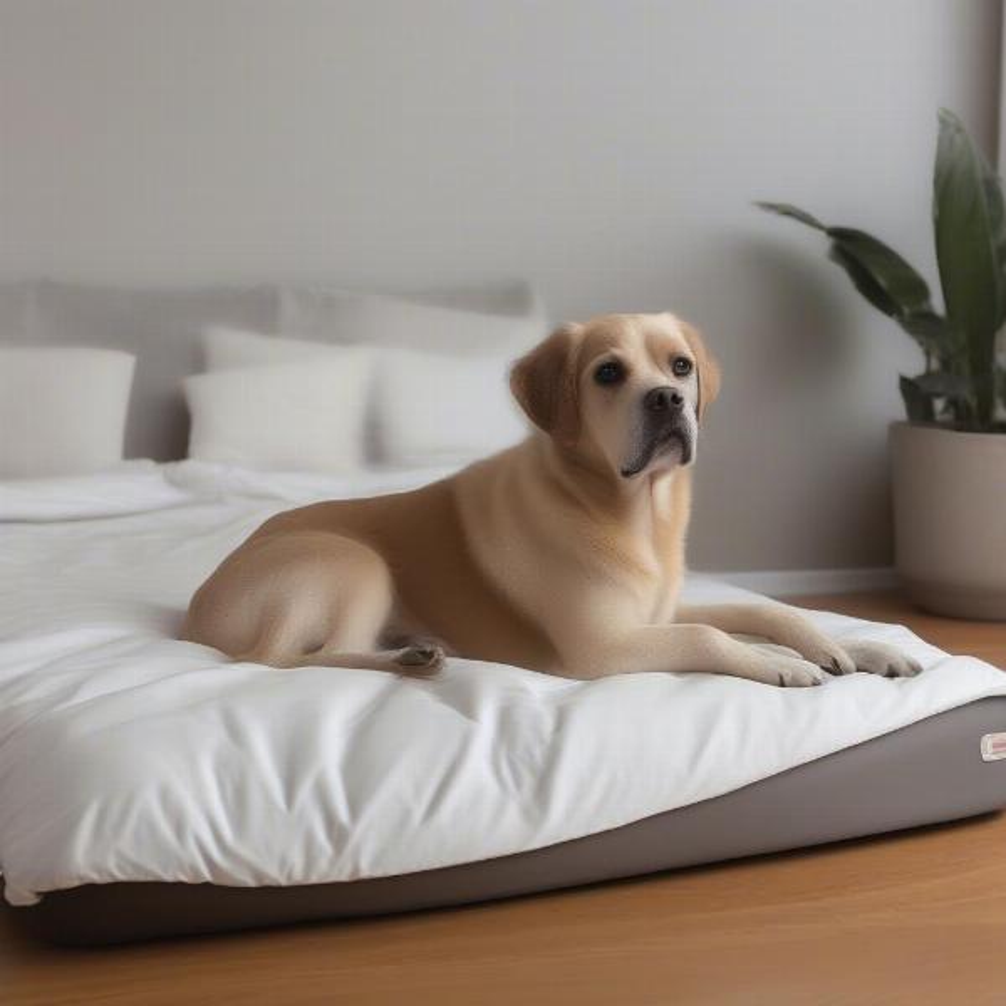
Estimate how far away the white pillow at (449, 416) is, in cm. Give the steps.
Endpoints: (372, 418), (525, 419)
Physical size ~ 37.9 cm
Size in the image = sqrt((525 - 372)**2 + (419 - 418)**2) = 153 px
Focal length ~ 1470 px
Depth = focal length * physical size / size in the image = 1470 * 37.9 / 153 = 364.1 cm
